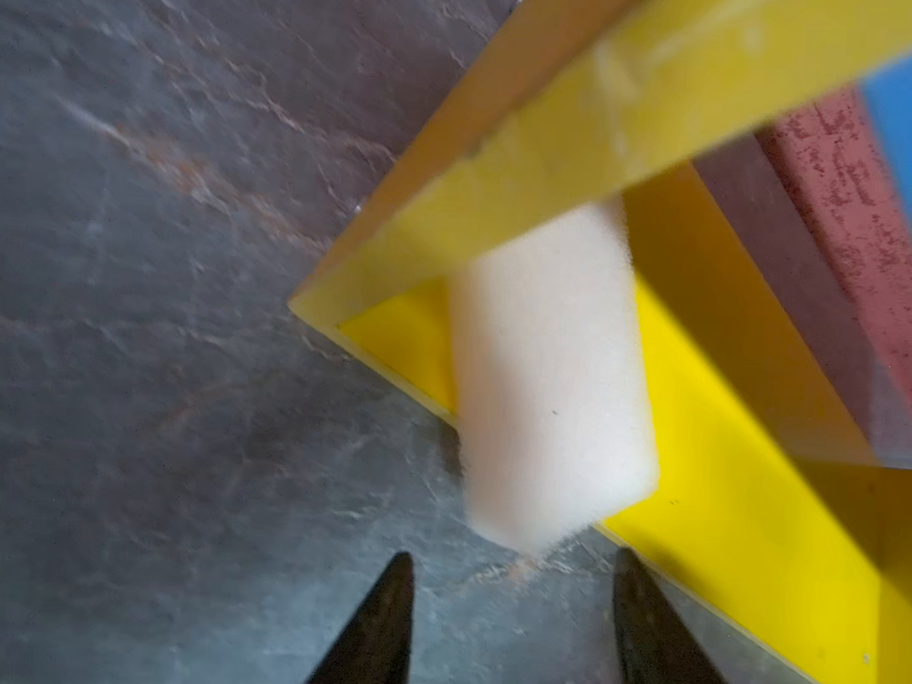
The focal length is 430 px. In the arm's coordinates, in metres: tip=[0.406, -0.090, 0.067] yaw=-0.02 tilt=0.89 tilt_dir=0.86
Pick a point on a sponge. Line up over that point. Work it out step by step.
Sponge: pixel (549, 371)
Spot straight below the gripper: (397, 525)
Gap right in the image ≈ 0.032 m
Gap up in the image ≈ 0.046 m
Image right, in the arm's axes = (cos(yaw), sin(yaw)) = (cos(-0.02), sin(-0.02)) = (1.000, -0.020)
Image up, in the arm's axes = (-sin(yaw), cos(yaw)) = (0.020, 1.000)
Move = gap right × image right + gap up × image up = 0.032 × (1.000, -0.020) + 0.046 × (0.020, 1.000) = (0.033, 0.045) m
Target = tip + move = (0.406, -0.090) + (0.033, 0.045) = (0.439, -0.045) m
Distance to move = √(0.033² + 0.045²) = 0.056 m
Lined up to begin with (within 0.02 m)? 0.056 ≥ 0.02, so no
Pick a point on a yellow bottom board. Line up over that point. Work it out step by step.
Yellow bottom board: pixel (870, 566)
Spot straight below the gripper: (397, 525)
Gap right in the image ≈ 0.423 m
Gap up in the image ≈ -0.091 m
Image right, in the arm's axes = (cos(yaw), sin(yaw)) = (cos(-0.02), sin(-0.02)) = (1.000, -0.020)
Image up, in the arm's axes = (-sin(yaw), cos(yaw)) = (0.020, 1.000)
Move = gap right × image right + gap up × image up = 0.423 × (1.000, -0.020) + (-0.091) × (0.020, 1.000) = (0.421, -0.099) m
Target = tip + move = (0.406, -0.090) + (0.421, -0.099) = (0.827, -0.189) m
Distance to move = √(0.421² + (-0.099)²) = 0.432 m
Lined up to begin with (within 0.02 m)? 0.432 ≥ 0.02, so no
